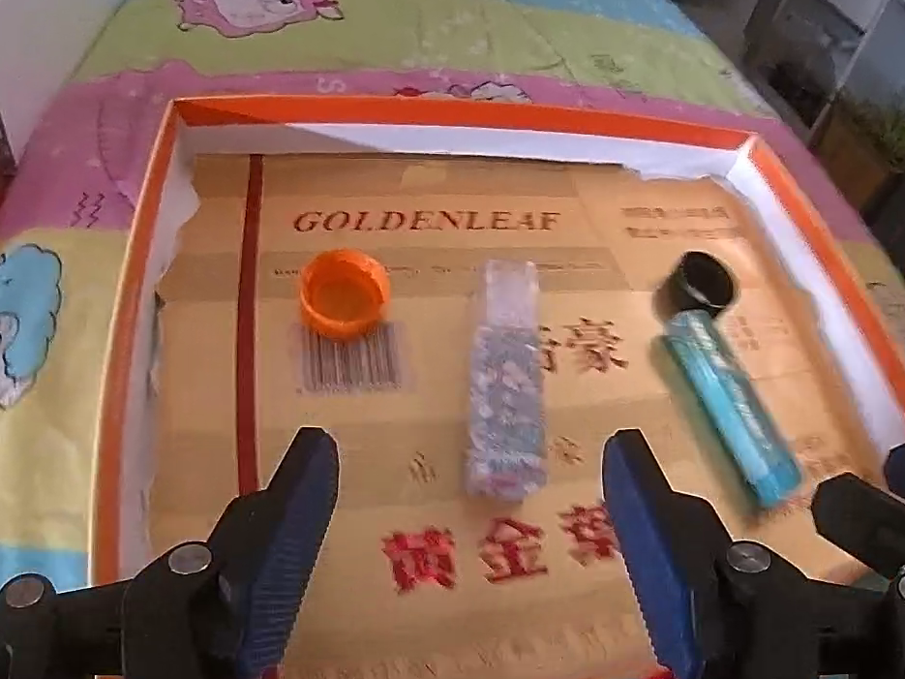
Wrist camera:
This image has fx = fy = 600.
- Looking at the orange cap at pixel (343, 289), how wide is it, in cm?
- Approximately 3.0 cm.
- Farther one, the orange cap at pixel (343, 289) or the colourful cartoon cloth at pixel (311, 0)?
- The colourful cartoon cloth.
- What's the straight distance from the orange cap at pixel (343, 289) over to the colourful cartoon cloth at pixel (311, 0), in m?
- Approximately 0.275 m.
